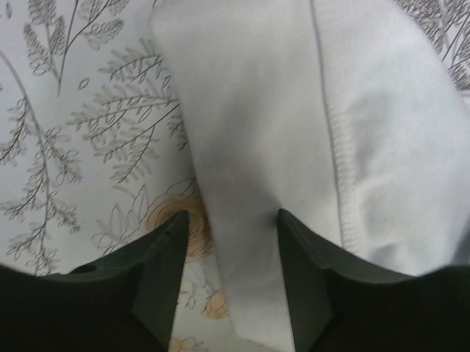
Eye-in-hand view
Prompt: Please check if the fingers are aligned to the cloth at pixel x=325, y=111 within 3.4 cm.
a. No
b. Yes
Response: a. No

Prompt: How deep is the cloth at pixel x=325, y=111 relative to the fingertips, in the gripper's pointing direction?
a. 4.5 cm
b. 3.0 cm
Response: b. 3.0 cm

